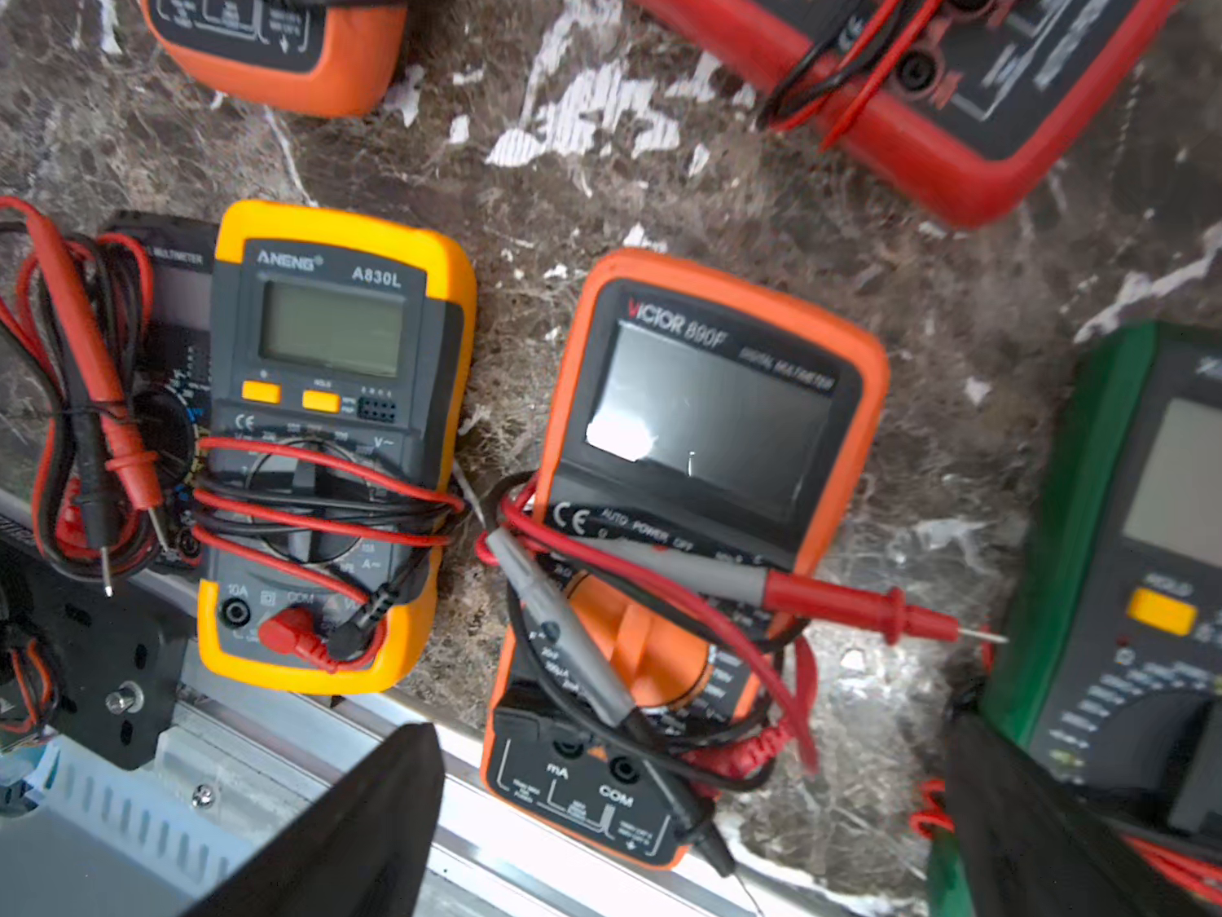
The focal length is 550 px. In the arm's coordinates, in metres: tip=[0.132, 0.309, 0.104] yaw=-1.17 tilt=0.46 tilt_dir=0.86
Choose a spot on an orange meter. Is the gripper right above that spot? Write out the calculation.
Orange meter: at (282, 28)
Where the gripper would land: (732, 647)
Offset right in the picture ≈ -0.134 m
Offset up in the picture ≈ 0.159 m
Picture right, in the arm's axes = (cos(yaw), sin(yaw)) = (cos(-1.17), sin(-1.17)) = (0.390, -0.921)
Picture up, in the arm's axes = (-sin(yaw), cos(yaw)) = (0.921, 0.390)
Move = offset right * picture right + offset up * picture up = -0.134 * (0.390, -0.921) + 0.159 * (0.921, 0.390) = (0.094, 0.185) m
Target = tip + move = (0.132, 0.309) + (0.094, 0.185) = (0.226, 0.494) m
Length of the move = sqrt(0.094^2 + 0.185^2) = 0.208 m
Lined up (within 0.02 m)? 0.208 >= 0.02, so no
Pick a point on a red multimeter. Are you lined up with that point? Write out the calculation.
Red multimeter: at (1042, 28)
Where the gripper would land: (732, 647)
Offset right in the picture ≈ 0.069 m
Offset up in the picture ≈ 0.138 m
Picture right, in the arm's axes = (cos(yaw), sin(yaw)) = (cos(-1.17), sin(-1.17)) = (0.390, -0.921)
Picture up, in the arm's axes = (-sin(yaw), cos(yaw)) = (0.921, 0.390)
Move = offset right * picture right + offset up * picture up = 0.069 * (0.390, -0.921) + 0.138 * (0.921, 0.390) = (0.154, -0.010) m
Target = tip + move = (0.132, 0.309) + (0.154, -0.010) = (0.286, 0.299) m
Length of the move = sqrt(0.154^2 + (-0.010)^2) = 0.154 m
Lined up (within 0.02 m)? 0.154 >= 0.02, so no
